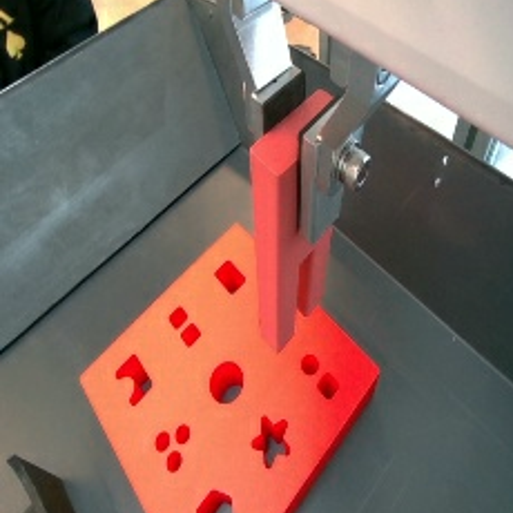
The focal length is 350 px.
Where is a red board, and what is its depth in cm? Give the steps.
Position in the image: (190, 398)
Edges: (135, 321), (302, 491)
Apparent size = √((302 − 135)² + (491 − 321)²) = 238 px
Real size ≈ 23.1 cm
Depth = focal length × real size ÷ apparent size = 350 × 23.1 ÷ 238 = 34.0 cm
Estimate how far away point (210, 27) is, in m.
0.547
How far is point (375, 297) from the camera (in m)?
0.447
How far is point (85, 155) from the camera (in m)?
0.492
